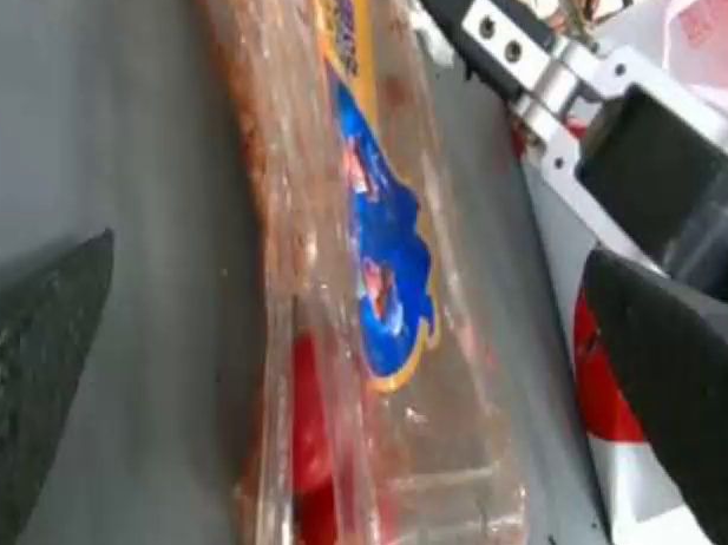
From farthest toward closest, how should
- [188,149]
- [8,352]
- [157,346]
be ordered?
[188,149]
[157,346]
[8,352]

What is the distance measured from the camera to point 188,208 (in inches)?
5.73

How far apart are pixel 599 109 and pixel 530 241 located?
0.240m

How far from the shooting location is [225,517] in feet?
0.423

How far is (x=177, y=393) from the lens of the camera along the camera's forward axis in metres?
0.127

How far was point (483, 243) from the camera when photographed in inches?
12.96

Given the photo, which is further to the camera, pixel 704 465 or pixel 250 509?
pixel 250 509

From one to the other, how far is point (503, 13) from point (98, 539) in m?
0.163

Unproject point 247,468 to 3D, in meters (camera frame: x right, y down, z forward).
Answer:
(-0.029, 0.036, 0.138)

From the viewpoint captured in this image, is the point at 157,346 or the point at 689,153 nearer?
the point at 157,346

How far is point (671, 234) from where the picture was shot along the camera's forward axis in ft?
0.529

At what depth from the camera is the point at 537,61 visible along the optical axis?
187 millimetres

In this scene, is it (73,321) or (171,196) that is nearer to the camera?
(73,321)

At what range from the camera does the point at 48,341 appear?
3.50 inches

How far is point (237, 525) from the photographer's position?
13.1 centimetres

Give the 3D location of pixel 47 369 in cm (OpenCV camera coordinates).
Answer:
(-5.2, 1.2, 8.9)

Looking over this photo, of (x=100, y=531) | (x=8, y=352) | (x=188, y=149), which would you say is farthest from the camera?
(x=188, y=149)

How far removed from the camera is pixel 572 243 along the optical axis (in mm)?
415

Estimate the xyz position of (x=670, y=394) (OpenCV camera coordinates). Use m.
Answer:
(0.051, 0.015, 0.102)

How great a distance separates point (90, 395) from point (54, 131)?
0.147 feet

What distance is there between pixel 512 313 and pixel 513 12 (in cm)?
16.6

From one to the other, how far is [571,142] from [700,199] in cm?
3.6
